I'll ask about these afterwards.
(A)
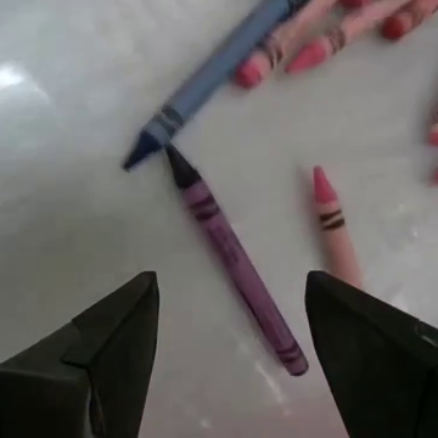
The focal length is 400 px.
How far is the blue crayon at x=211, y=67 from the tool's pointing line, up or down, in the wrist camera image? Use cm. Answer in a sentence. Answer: Go 5.9 cm up.
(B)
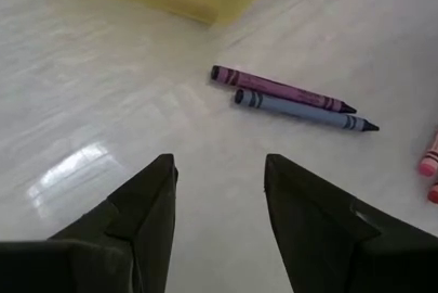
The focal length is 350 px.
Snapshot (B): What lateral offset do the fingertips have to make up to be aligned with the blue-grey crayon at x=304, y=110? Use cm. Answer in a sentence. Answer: It comes to 5.6 cm to the right.
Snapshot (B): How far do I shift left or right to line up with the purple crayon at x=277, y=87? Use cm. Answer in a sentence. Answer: It comes to 4.1 cm to the right.
